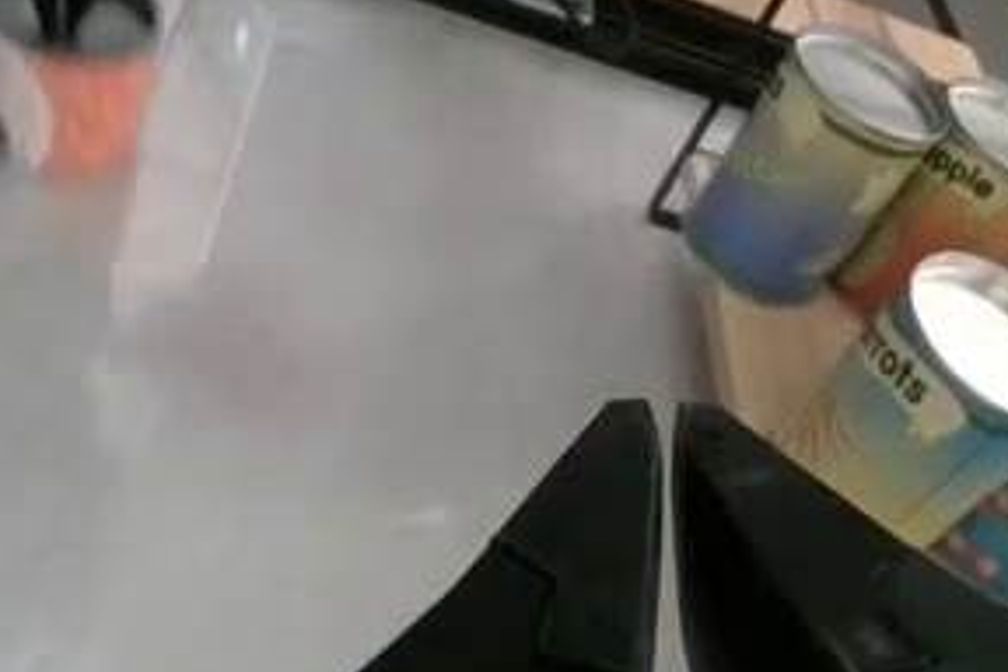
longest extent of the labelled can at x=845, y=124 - 11.1 centimeters
